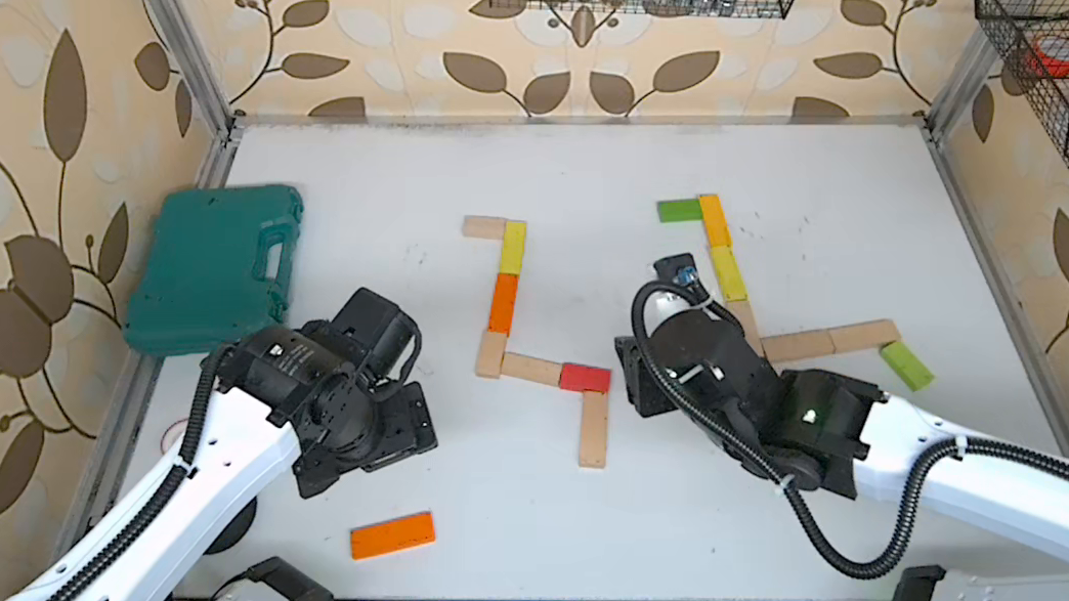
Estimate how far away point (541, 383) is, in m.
0.938
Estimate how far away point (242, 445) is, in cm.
48.2
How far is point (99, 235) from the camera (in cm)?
95.0
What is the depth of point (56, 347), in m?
0.855
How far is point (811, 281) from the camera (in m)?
1.043
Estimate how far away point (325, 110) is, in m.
1.250
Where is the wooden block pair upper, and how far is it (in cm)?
(522, 367), 94.5 cm
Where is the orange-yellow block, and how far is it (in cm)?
(713, 210), 110.1 cm
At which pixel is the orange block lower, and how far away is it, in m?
(415, 530), 0.830 m
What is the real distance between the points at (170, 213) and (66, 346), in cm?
23.7
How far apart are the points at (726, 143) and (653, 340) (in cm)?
67.1
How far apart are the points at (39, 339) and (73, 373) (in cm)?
7.0
